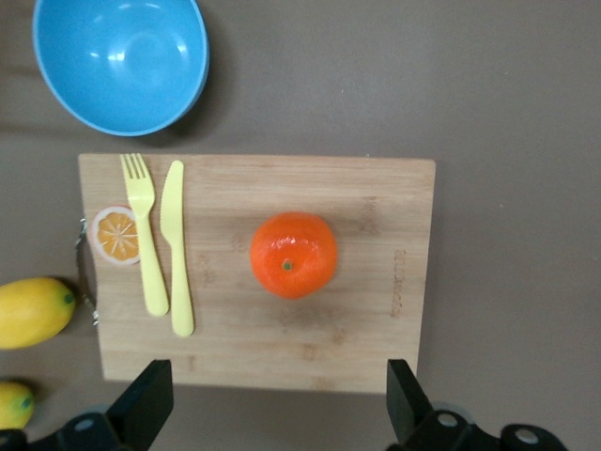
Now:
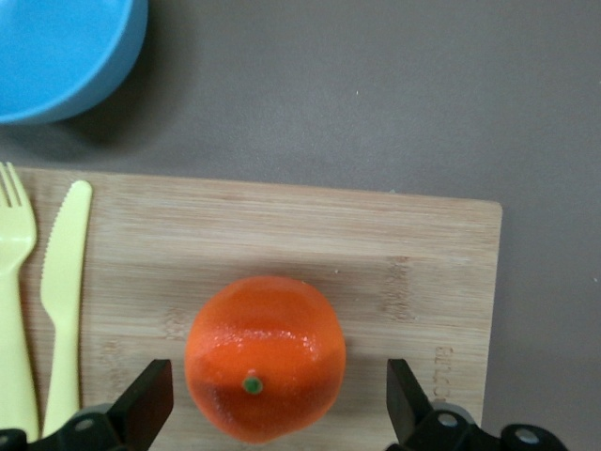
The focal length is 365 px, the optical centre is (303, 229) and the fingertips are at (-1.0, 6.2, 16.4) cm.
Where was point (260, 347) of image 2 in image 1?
[290, 247]
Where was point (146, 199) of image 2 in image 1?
[215, 169]
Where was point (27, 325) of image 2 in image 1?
[156, 247]
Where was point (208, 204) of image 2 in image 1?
[253, 170]
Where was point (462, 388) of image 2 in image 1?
[412, 274]
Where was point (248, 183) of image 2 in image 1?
[276, 156]
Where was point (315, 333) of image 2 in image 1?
[318, 239]
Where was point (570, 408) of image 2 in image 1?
[481, 286]
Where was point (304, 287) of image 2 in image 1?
[313, 216]
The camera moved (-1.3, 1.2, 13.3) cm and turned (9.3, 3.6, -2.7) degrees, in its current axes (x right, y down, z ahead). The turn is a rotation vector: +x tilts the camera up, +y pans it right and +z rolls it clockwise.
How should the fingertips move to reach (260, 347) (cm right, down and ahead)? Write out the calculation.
Same point in image 1: (290, 247)
Lens distortion: small
Without the rotation = (290, 247) rotated by (-9.3, -3.6, 2.7) degrees = (264, 306)
Shift in y = 306 - 347 = -41 px
Pixels from centre = 306 - 229 = 77 px
Depth = (focal length * move down - pixels from centre * move ahead) / shift = (365 * 1.2 - 77 * 13.3) / (-41) = (438 - 1024.1) / (-41) = -586.1 / (-41) = 14.3 cm
Right of the camera = (x - centre x) * depth / focal length = (260 - 303) * 14.3 / 365 = -1.7 cm
Down from the camera = (y - centre y) * depth / focal length = (347 - 229) * 14.3 / 365 = 4.6 cm
Offset = (right, down, depth) - fingertips = (-1.7, 4.6, 14.3) - (-1.0, 6.2, 16.4) = (-0.7, -1.6, -2.1) cm
Is that point where the fingertips would close? no
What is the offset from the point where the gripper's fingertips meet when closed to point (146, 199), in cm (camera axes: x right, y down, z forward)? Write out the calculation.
Same point in image 1: (215, 169)
Lens distortion: small
Without the rotation = (215, 169) rotated by (-9.3, -3.6, 2.7) degrees = (193, 224)
Shift in x = 193 - 146 = 47 px
Pixels from centre = 193 - 303 = -110 px
Depth = (focal length * move right - pixels from centre * move ahead) / shift = (365 * (-1.3) - (-110) * 13.3) / 47 = (-474.5 - (-1463)) / 47 = 988.5 / 47 = 21.0 cm
Right of the camera = (x - centre x) * depth / focal length = (146 - 303) * 21.0 / 365 = -9.0 cm
Down from the camera = (y - centre y) * depth / focal length = (199 - 229) * 21.0 / 365 = -1.7 cm
Offset = (right, down, depth) - fingertips = (-9.0, -1.7, 21.0) - (-1.0, 6.2, 16.4) = (-8.0, -7.9, 4.6) cm
Is that point where the fingertips would close? no
